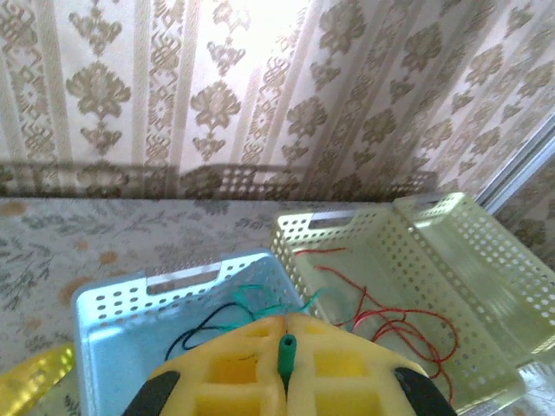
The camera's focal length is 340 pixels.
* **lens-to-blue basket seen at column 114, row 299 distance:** 324mm
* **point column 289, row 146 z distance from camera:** 549mm
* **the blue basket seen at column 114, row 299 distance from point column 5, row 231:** 200mm
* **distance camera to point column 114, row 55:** 380mm
